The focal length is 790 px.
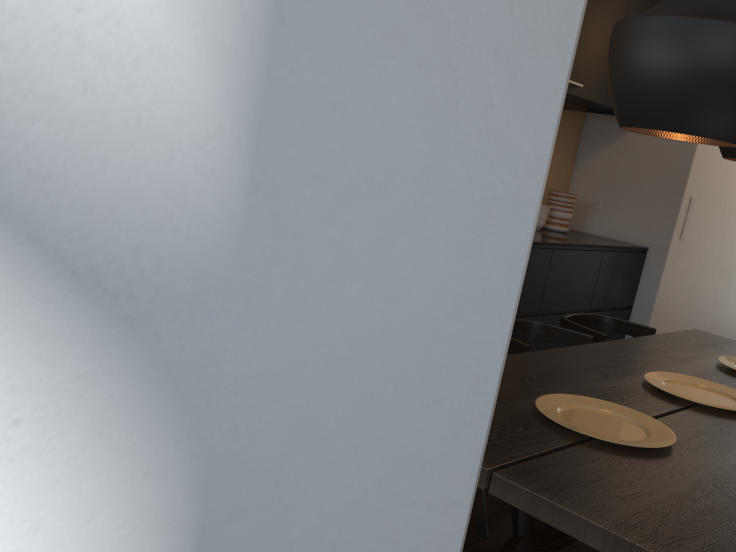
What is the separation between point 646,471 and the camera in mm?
1738

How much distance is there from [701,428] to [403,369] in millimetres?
2131

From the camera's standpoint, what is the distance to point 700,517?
1.54 meters

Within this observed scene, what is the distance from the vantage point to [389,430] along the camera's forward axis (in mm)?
255

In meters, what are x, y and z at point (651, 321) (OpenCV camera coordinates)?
(1.97, 0.32, 5.49)

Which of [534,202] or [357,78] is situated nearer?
[357,78]

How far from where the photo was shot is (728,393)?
257cm

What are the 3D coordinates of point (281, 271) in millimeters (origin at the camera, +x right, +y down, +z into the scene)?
(-22, -1, 205)

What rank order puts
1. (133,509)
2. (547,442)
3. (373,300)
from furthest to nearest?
(547,442) > (373,300) > (133,509)

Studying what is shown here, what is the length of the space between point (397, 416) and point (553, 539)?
2.79 meters

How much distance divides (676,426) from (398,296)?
2097mm

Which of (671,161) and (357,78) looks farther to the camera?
(671,161)

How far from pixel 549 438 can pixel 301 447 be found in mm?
1707

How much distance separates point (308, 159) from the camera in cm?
20

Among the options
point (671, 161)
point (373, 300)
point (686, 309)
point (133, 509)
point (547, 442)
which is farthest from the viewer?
point (686, 309)

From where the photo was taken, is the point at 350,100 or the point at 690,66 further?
the point at 690,66

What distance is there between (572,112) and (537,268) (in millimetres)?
1695

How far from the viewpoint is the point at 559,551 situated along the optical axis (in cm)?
273

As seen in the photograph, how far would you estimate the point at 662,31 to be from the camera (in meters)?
1.70

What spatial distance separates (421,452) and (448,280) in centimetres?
6

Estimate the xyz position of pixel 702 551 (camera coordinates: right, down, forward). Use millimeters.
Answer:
(598, 492, 1387)

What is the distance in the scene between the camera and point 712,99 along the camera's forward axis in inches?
66.8

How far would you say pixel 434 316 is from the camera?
26 centimetres
